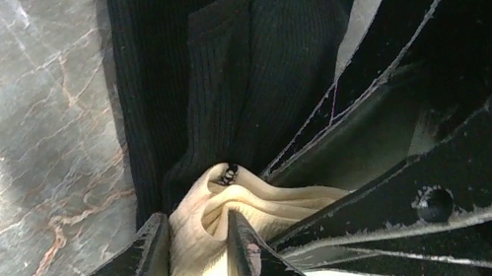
| jaw tip to the black ribbed cloth @ (229,3) distance | 3 inches. |
